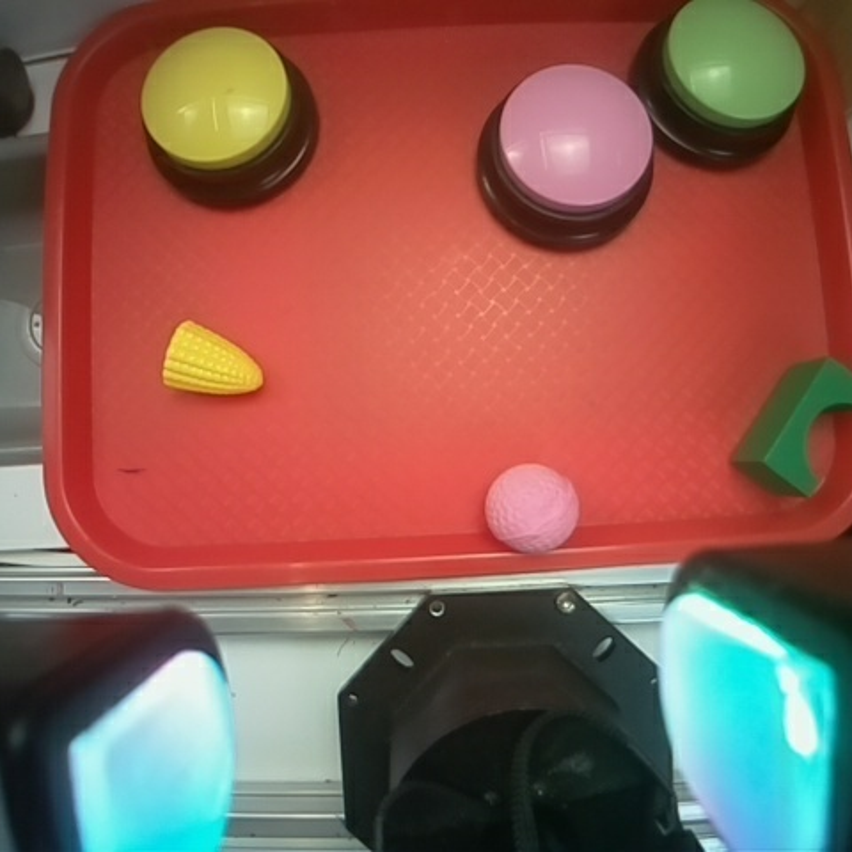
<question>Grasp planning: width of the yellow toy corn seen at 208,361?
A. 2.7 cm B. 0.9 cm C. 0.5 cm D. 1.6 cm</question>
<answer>A</answer>
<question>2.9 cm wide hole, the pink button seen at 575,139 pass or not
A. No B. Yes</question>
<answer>A</answer>
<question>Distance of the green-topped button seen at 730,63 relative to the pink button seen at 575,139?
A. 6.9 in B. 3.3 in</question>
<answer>B</answer>
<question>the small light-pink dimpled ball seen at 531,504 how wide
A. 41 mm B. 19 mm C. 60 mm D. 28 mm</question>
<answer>A</answer>
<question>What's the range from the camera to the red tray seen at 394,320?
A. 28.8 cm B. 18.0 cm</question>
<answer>A</answer>
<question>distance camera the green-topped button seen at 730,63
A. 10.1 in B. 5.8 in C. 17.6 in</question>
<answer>A</answer>
